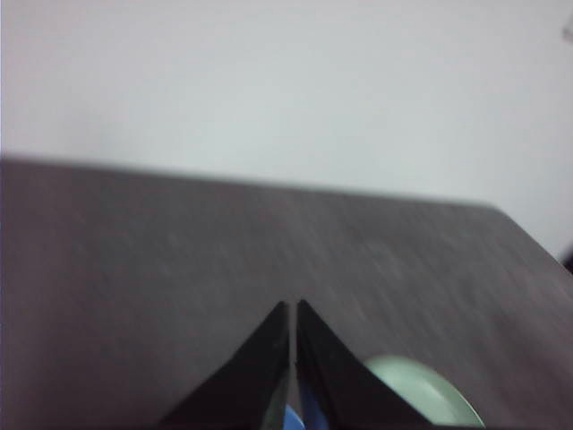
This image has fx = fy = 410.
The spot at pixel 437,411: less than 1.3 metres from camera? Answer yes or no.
yes
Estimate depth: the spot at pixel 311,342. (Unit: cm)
9.4 centimetres
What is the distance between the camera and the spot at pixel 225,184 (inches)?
32.2 inches
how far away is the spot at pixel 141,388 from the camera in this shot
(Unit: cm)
44.1 centimetres
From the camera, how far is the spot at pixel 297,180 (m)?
0.886 metres
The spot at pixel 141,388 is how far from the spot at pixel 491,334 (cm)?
58.8 centimetres
